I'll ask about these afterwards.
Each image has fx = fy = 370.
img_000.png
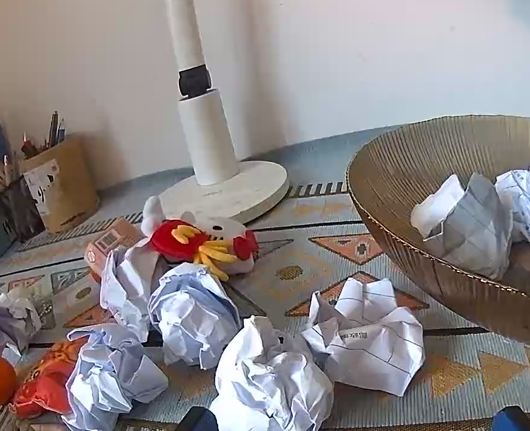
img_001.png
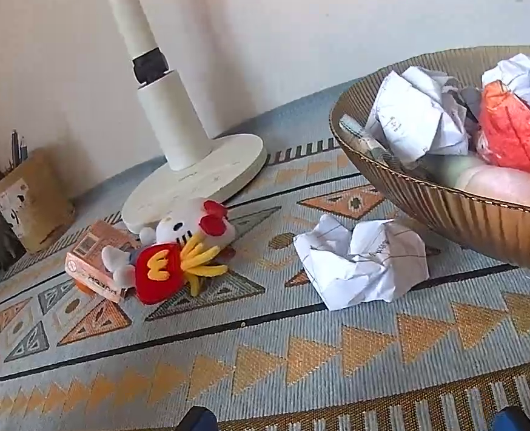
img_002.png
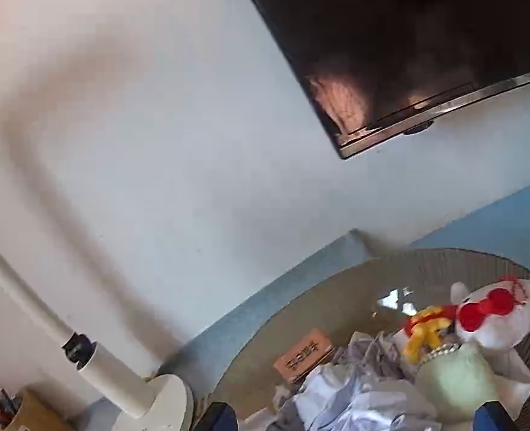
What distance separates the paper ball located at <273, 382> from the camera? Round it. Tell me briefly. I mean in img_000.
Somewhere near 13 cm.
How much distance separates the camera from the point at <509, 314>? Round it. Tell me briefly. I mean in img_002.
Close to 15 cm.
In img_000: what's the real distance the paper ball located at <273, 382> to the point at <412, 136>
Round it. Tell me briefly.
Close to 22 cm.
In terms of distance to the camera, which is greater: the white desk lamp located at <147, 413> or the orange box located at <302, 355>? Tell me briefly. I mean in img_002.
The white desk lamp is farther.
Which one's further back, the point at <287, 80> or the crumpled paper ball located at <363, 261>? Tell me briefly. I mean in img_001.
The point at <287, 80> is further away.
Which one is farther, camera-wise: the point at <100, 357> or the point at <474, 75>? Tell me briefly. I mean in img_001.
The farther one is the point at <474, 75>.
